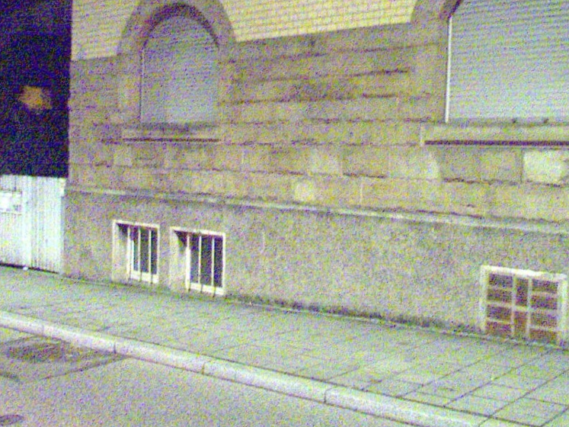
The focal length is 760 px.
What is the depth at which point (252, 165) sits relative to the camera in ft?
27.9

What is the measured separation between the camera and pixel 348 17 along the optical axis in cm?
758

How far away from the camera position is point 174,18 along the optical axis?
9650 millimetres

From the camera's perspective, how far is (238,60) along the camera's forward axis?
8600mm

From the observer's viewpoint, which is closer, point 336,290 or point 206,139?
point 336,290

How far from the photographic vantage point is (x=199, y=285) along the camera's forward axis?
31.0 feet

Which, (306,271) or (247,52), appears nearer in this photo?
(306,271)

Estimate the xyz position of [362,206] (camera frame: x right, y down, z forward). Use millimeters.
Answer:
(775, -76, 7541)

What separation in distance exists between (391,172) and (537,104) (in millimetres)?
1495

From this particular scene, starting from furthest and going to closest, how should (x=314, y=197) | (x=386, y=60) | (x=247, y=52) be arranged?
(x=247, y=52)
(x=314, y=197)
(x=386, y=60)

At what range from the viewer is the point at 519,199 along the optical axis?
6.45 metres

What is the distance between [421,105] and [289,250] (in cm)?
213

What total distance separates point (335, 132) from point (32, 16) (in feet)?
111

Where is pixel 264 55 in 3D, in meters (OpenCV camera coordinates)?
(-0.22, -1.70, 8.32)

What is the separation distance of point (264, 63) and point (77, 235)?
4116 mm

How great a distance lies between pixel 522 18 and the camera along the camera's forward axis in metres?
6.57

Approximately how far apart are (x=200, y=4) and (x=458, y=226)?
4251 millimetres

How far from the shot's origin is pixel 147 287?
32.3 feet

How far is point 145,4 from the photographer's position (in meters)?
9.69

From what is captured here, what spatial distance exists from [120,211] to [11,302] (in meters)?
1.80

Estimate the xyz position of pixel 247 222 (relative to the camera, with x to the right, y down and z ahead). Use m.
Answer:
(-0.41, 0.09, 8.51)

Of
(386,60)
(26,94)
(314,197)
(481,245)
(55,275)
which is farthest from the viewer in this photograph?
(26,94)

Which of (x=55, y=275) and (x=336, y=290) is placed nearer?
(x=336, y=290)
